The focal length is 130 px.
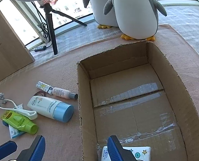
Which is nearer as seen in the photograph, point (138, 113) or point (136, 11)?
point (138, 113)

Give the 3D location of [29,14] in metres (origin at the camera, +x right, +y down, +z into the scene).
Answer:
(-0.274, -0.302, 0.440)

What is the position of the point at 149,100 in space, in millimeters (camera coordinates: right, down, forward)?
(101, 35, 242)

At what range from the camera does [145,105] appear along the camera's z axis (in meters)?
0.238

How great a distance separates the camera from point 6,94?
0.423m

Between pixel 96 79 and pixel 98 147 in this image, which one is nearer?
pixel 98 147

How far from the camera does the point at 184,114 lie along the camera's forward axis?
0.579 ft

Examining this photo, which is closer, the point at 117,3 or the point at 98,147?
the point at 98,147

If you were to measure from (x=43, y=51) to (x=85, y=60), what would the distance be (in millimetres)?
337

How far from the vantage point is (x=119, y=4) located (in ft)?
0.980

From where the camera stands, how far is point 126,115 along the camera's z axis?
23.6 cm

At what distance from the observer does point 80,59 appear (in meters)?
0.390

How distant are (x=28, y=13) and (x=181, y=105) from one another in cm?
59.2

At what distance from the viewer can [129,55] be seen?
0.283 metres

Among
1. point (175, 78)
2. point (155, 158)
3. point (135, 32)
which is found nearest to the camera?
point (155, 158)

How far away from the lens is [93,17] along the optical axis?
0.538 metres

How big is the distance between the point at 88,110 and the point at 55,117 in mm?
79

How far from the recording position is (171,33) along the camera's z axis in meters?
0.356

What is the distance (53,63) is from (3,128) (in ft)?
0.935

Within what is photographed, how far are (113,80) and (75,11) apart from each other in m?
0.422

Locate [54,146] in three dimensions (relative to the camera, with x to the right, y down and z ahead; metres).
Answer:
(-0.094, 0.141, 0.235)

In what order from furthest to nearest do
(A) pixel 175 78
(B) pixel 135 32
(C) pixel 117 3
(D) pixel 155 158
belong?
(B) pixel 135 32 > (C) pixel 117 3 > (A) pixel 175 78 > (D) pixel 155 158

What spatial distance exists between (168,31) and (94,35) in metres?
0.264
